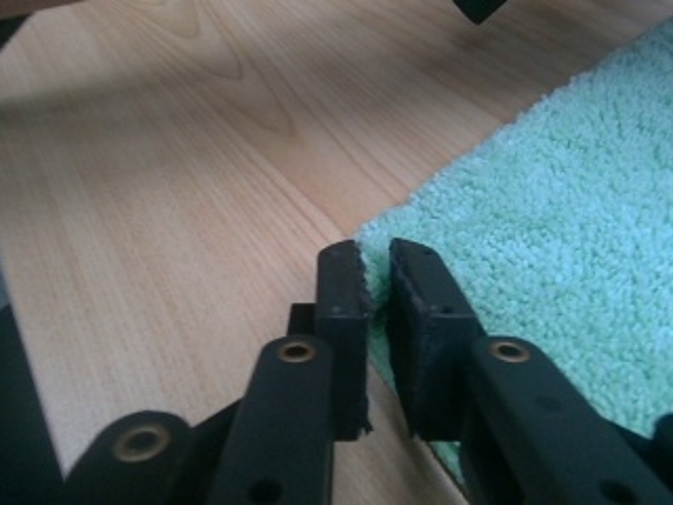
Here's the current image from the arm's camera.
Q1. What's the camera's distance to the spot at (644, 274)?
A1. Estimated at 9.4 centimeters.

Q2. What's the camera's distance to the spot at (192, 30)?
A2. Estimated at 19.9 centimeters.

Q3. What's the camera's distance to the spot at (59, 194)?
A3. Estimated at 15.3 centimeters.

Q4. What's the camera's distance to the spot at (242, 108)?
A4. Estimated at 16.6 centimeters.

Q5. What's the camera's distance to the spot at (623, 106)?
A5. Estimated at 13.5 centimeters.

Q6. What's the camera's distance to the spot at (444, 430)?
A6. Estimated at 7.5 centimeters.

